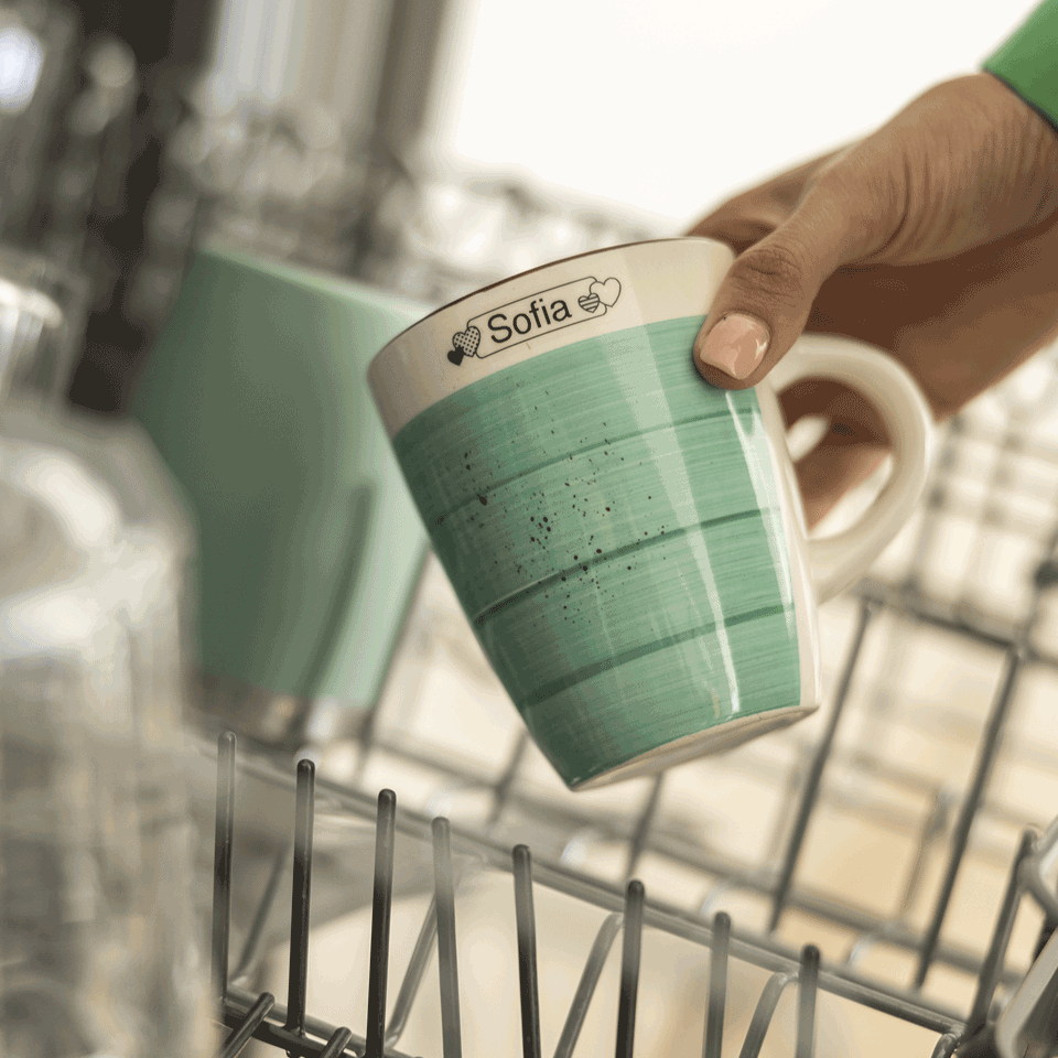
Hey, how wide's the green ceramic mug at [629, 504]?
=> 9.5 centimeters
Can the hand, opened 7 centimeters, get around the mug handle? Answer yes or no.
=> yes
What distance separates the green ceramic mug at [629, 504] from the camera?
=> 31.0 centimeters
